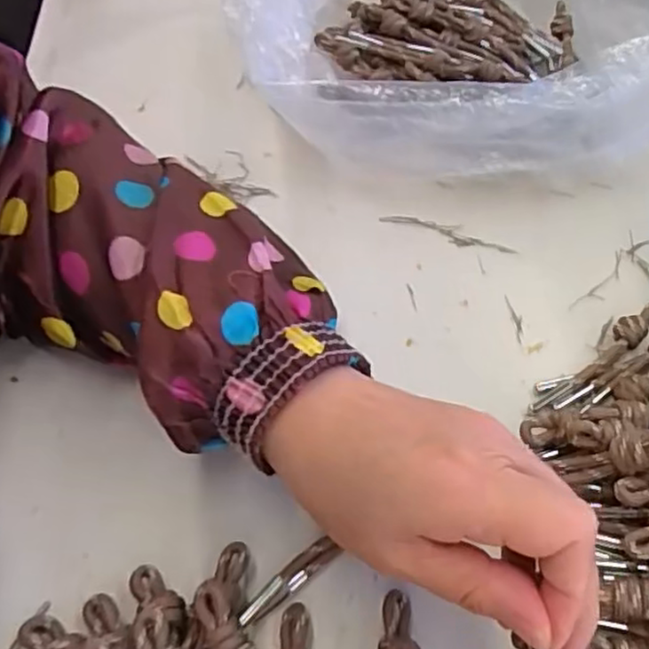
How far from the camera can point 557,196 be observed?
401 mm

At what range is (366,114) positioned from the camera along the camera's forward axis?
374mm

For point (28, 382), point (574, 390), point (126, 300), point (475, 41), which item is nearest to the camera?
point (126, 300)

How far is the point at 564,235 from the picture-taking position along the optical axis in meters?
0.38

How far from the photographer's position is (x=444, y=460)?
8.07 inches

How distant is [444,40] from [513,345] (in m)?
0.23

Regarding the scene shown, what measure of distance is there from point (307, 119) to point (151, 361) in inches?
7.71

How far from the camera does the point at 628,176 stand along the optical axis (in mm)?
400

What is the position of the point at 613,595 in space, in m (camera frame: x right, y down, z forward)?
(0.109, 0.101, 0.243)

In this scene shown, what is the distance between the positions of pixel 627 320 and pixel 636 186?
4.69 inches

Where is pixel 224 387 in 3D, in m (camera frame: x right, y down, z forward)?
(-0.034, 0.022, 0.255)

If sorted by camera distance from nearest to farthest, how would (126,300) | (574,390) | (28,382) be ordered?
1. (126,300)
2. (574,390)
3. (28,382)

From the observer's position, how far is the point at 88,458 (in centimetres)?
32.5

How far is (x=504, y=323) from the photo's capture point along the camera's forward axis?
348mm

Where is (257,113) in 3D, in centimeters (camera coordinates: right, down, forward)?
(-4.1, -14.4, 46.3)

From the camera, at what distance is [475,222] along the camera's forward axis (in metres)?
0.39

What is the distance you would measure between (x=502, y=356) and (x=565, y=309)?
5.0cm

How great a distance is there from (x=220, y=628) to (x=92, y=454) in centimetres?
11.2

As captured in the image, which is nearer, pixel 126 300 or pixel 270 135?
pixel 126 300

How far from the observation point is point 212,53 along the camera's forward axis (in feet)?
1.66

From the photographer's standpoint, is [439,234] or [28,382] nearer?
[28,382]

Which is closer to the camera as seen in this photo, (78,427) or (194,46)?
(78,427)

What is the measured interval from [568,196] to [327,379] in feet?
0.78
